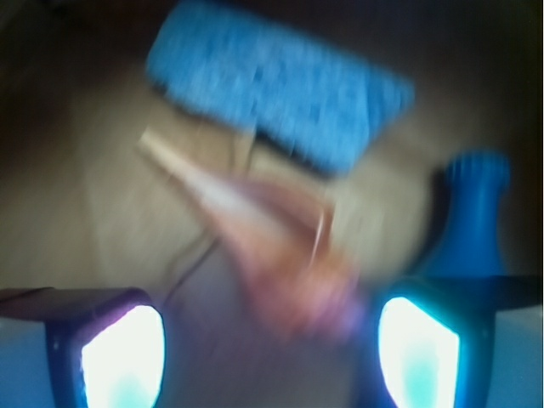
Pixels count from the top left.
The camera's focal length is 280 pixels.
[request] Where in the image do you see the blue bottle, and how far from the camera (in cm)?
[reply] (472, 212), 10.0 cm
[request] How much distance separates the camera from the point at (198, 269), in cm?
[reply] 10.4 cm
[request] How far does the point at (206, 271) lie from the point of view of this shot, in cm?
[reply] 10.4 cm
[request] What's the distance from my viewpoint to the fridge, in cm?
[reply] fridge not found
